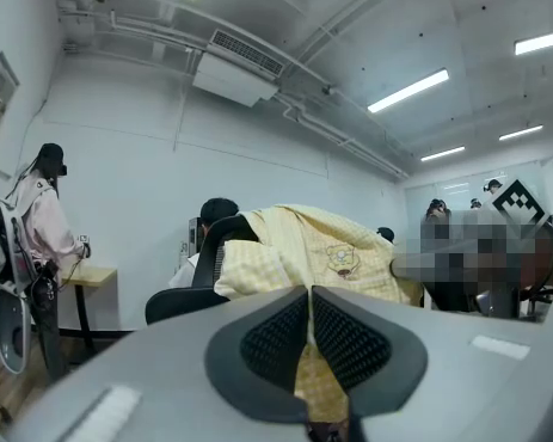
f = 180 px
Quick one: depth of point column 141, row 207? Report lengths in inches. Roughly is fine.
Approximately 68 inches.
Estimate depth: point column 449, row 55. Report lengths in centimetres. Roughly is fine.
Approximately 131 centimetres.
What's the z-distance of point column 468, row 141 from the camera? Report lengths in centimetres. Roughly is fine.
Approximately 309 centimetres.
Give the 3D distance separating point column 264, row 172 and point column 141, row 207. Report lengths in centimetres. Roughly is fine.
Approximately 162 centimetres.
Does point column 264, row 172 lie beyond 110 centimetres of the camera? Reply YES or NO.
YES.
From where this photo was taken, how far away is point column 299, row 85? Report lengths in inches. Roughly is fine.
Approximately 94 inches.
